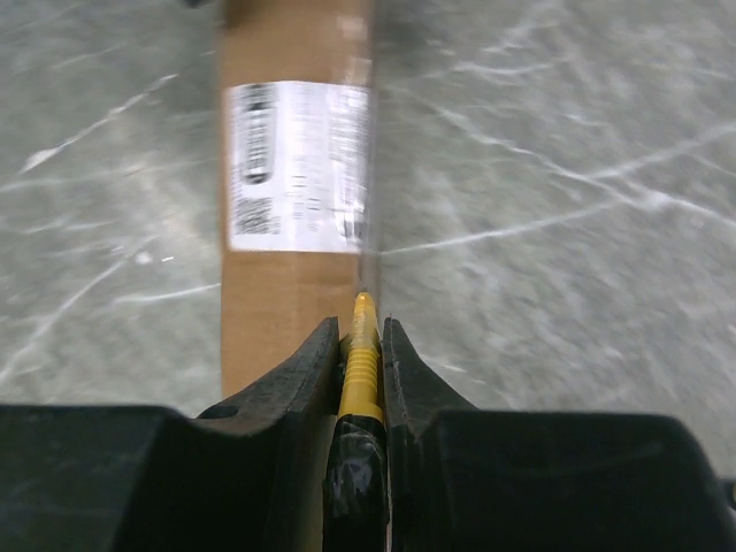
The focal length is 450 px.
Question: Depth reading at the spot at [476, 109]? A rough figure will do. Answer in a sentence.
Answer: The range from the camera to the spot at [476, 109] is 29 cm.

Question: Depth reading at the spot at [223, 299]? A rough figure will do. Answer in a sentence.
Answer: The range from the camera to the spot at [223, 299] is 21 cm.

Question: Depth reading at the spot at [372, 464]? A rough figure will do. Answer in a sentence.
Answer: The range from the camera to the spot at [372, 464] is 8 cm.

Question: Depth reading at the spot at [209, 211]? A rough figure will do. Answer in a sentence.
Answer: The range from the camera to the spot at [209, 211] is 28 cm.

